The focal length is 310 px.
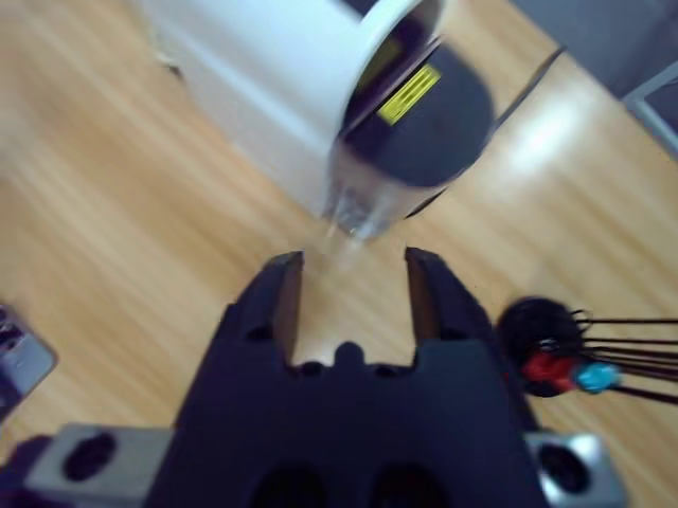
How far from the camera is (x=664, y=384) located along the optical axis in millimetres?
379

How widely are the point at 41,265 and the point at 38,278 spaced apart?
1.4 cm

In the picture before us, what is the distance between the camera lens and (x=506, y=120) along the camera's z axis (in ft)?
1.311

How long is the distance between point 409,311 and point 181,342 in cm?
23.5

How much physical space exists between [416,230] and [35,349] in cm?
39.5

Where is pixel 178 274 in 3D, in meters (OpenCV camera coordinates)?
(-0.170, 0.005, 0.317)

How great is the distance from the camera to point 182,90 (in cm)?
34.4

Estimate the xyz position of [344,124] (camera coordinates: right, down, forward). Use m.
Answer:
(-0.002, -0.085, 0.185)

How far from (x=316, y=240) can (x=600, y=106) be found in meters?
0.435

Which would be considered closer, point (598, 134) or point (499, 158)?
point (499, 158)

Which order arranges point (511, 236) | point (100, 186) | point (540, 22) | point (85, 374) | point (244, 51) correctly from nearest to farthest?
point (244, 51) < point (85, 374) < point (100, 186) < point (511, 236) < point (540, 22)

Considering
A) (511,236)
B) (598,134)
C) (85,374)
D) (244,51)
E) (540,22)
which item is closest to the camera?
(244,51)

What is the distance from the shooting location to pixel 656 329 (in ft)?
1.276

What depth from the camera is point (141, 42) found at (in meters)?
0.344

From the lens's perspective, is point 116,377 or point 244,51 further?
point 116,377

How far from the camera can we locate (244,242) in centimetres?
33.1

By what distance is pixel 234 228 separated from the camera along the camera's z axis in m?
0.332

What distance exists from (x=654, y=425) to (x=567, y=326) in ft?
0.580

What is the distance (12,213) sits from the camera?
11.88 inches

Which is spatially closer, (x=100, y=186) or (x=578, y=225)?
(x=100, y=186)

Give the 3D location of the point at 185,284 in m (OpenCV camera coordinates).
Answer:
(-0.163, 0.015, 0.317)

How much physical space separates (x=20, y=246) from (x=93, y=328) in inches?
4.37

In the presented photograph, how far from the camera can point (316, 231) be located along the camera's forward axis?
0.344 m
